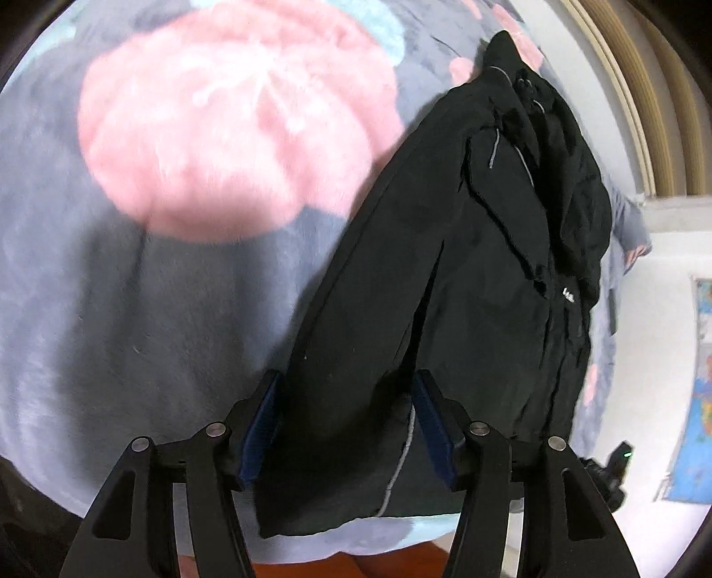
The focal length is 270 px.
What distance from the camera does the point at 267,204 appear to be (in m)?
0.113

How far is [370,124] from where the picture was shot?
0.147 meters

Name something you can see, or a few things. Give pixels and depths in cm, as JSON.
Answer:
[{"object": "fleecy blanket", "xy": [133, 289], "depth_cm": 8.4}, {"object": "black jacket", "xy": [467, 289], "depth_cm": 16.8}]

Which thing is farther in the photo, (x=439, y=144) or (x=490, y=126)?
(x=490, y=126)

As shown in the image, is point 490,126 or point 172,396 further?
point 490,126

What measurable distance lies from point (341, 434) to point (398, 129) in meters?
0.182

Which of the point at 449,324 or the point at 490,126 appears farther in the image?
the point at 490,126

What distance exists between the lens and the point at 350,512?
11.0 centimetres

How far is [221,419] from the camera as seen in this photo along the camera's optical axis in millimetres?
102

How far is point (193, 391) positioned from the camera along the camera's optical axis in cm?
9.6

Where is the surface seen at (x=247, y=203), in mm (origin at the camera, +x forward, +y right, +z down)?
(108, -45, -43)

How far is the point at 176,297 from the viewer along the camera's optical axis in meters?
0.094

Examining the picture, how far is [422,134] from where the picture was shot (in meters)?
0.143

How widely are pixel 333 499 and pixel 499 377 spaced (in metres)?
0.153

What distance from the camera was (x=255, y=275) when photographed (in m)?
0.110

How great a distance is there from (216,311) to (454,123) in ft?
0.650

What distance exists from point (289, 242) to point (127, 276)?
7.3 cm

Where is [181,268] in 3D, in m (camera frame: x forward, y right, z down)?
(0.095, -0.068, -0.014)
